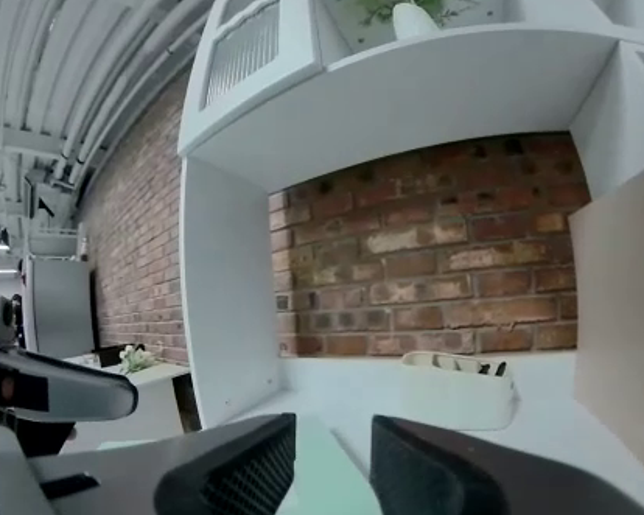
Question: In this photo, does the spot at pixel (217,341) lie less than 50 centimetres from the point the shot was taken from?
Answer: yes

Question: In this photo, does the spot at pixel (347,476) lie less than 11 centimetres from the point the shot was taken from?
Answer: no

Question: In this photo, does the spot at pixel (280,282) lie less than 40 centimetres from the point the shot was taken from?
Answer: no

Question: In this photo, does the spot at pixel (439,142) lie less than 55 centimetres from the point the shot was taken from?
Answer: yes

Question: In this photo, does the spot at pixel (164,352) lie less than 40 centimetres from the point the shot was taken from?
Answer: no

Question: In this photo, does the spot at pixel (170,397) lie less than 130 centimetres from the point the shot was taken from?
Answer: yes

